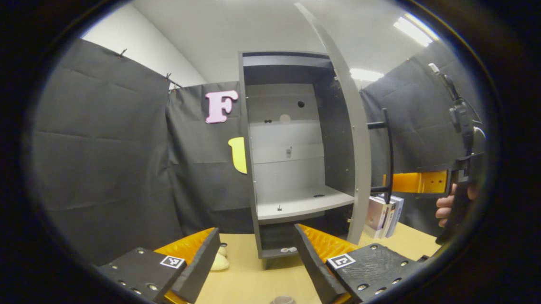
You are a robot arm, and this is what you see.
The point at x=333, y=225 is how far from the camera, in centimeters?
Approximately 61.7 cm.

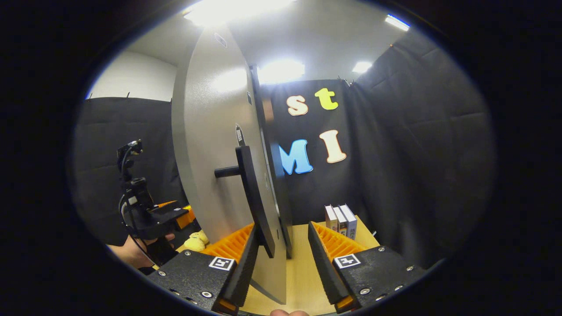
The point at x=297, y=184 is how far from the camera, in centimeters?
Approximately 103.6 cm.

